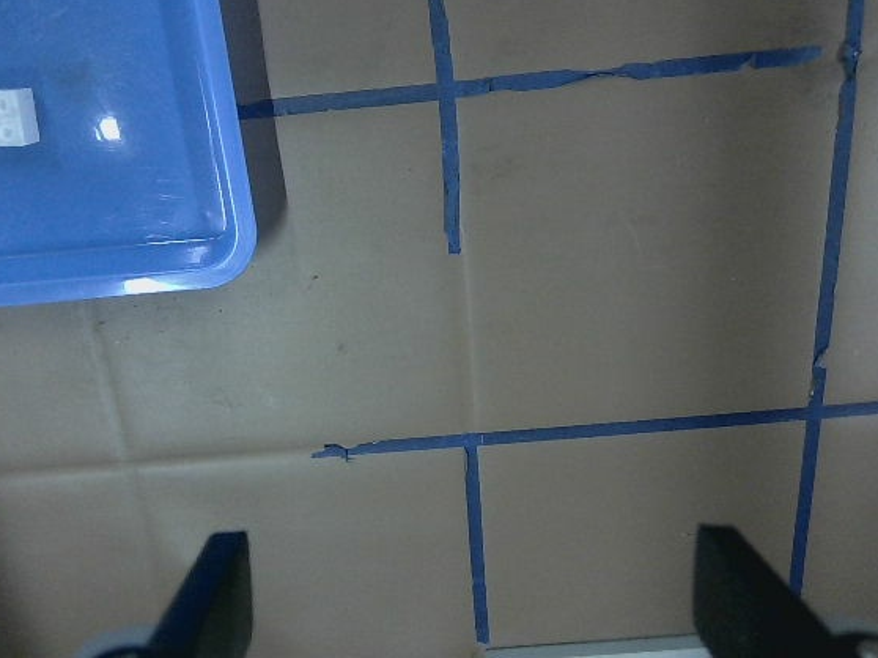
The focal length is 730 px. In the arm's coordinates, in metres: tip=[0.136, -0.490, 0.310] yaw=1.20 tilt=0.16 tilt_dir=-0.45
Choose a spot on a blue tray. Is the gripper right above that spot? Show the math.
Blue tray: at (81, 3)
Spot straight below the gripper: (438, 236)
Offset right in the picture ≈ -0.205 m
Offset up in the picture ≈ 0.146 m
Picture right, in the arm's axes = (cos(yaw), sin(yaw)) = (cos(1.20), sin(1.20)) = (0.362, 0.932)
Picture up, in the arm's axes = (-sin(yaw), cos(yaw)) = (-0.932, 0.362)
Move = offset right × picture right + offset up × picture up = -0.205 × (0.362, 0.932) + 0.146 × (-0.932, 0.362) = (-0.210, -0.138) m
New position = tip + move = (0.136, -0.490) + (-0.210, -0.138) = (-0.074, -0.628) m
Distance to move = √((-0.210)² + (-0.138)²) = 0.251 m
Lined up (within 0.02 m)? 0.251 ≥ 0.02, so no
